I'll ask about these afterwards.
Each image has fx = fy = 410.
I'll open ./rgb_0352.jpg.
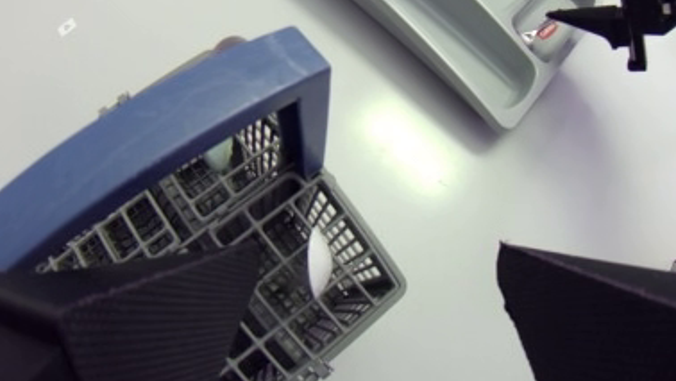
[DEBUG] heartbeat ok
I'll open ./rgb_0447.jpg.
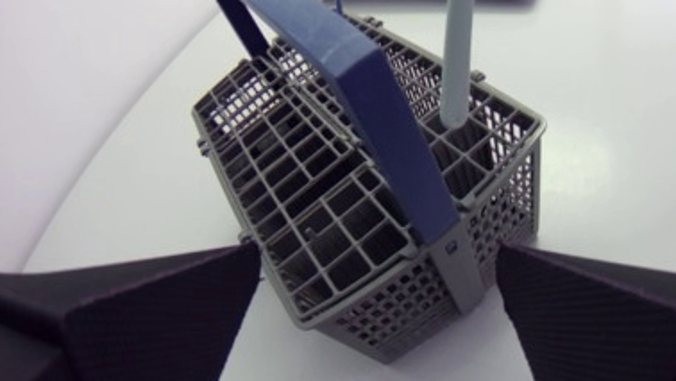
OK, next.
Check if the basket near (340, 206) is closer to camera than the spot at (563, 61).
yes
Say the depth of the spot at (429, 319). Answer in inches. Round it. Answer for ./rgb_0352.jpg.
11
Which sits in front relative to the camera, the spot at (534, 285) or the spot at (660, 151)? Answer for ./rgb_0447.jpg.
spot at (534, 285)
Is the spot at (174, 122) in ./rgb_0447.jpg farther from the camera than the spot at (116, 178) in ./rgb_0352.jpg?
yes
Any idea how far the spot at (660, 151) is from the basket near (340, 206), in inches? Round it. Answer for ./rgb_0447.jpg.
10
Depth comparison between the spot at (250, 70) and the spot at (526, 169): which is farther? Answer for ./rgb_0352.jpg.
spot at (526, 169)
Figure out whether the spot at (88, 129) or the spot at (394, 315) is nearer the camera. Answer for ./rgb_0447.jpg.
spot at (394, 315)
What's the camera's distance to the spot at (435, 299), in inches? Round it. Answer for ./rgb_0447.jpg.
9
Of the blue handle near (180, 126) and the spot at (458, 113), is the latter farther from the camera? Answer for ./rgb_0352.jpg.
yes
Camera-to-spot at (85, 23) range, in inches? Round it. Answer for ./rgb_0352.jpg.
12
